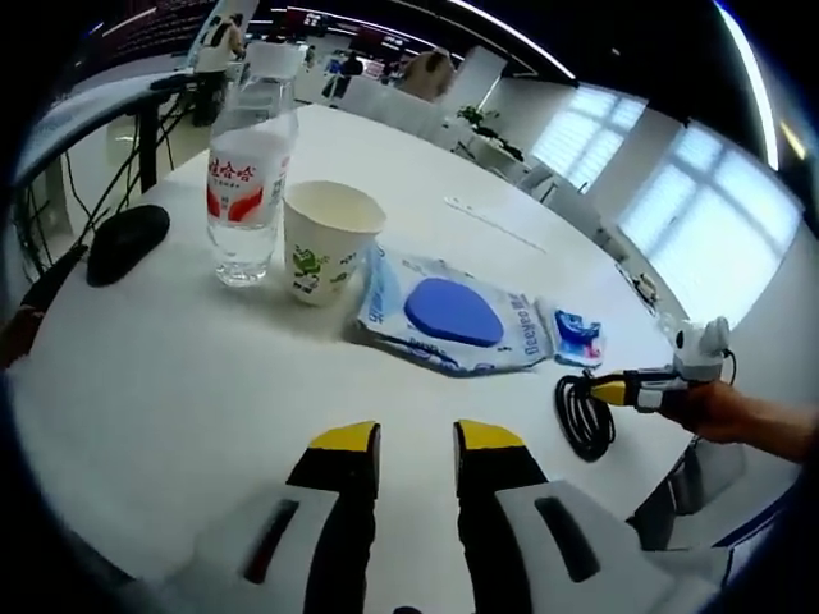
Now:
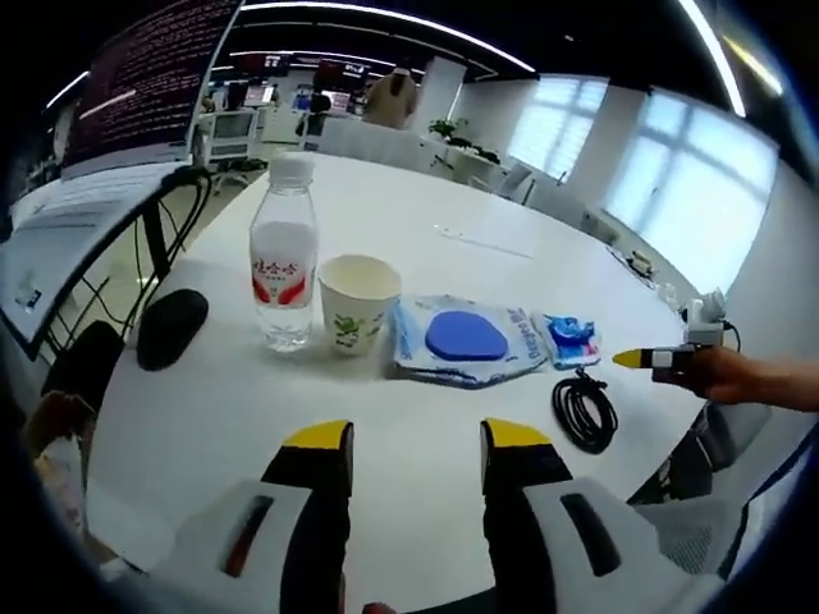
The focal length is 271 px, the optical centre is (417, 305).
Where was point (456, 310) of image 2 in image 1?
[448, 279]
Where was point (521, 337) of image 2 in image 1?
[519, 326]
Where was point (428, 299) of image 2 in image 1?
[417, 260]
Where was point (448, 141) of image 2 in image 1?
[475, 129]
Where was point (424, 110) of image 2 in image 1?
[456, 94]
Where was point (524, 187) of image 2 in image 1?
[542, 188]
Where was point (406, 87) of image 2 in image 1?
[442, 67]
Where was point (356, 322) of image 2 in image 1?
[318, 260]
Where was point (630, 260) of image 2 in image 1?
[636, 282]
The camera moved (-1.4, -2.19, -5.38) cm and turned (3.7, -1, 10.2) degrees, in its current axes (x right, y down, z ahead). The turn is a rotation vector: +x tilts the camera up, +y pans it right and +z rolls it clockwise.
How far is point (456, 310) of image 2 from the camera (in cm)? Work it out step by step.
In image 1: (448, 279)
Lens distortion: small
Corrected for the turn = (448, 279) rotated by (-3.7, 1, -10.2) degrees = (449, 291)
Parallax in y = 291 − 310 = -19 px
Pixels from centre = 291 − 305 = -14 px
Depth = (focal length × move down − pixels from centre × move ahead) / parallax = (271 × (-2.19) − (-14) × (-5.38)) / (-19) = (-593.49 − 75.32) / (-19) = -668.81 / (-19) = 35.2 cm
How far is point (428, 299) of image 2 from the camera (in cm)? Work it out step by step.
In image 1: (417, 260)
Lens distortion: small
Corrected for the turn = (417, 260) rotated by (-3.7, 1, -10.2) degrees = (415, 278)
Parallax in y = 278 − 299 = -21 px
Pixels from centre = 278 − 305 = -27 px
Depth = (focal length × move down − pixels from centre × move ahead) / parallax = (271 × (-2.19) − (-27) × (-5.38)) / (-21) = (-593.49 − 145.26) / (-21) = -738.75 / (-21) = 35.2 cm
